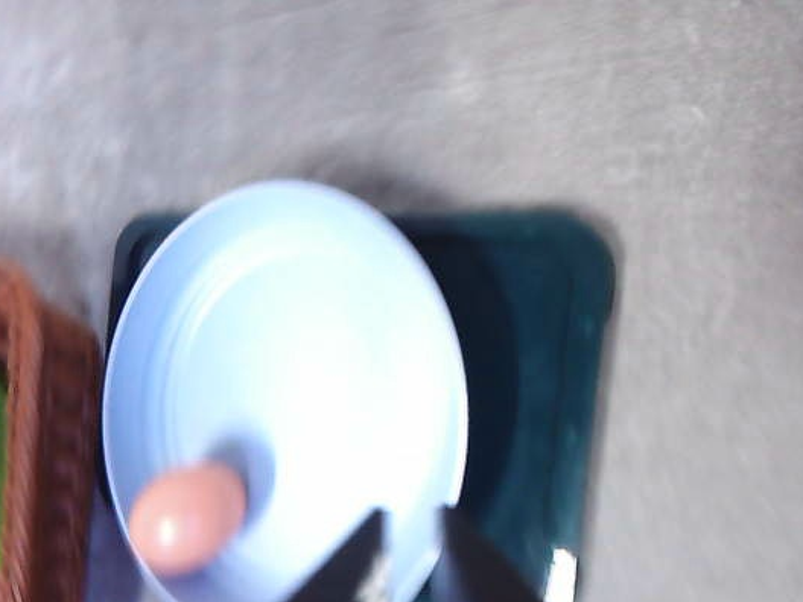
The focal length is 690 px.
How wide do my fingers need to spread to hold the egg near (189, 511)? -> 0.053 meters.
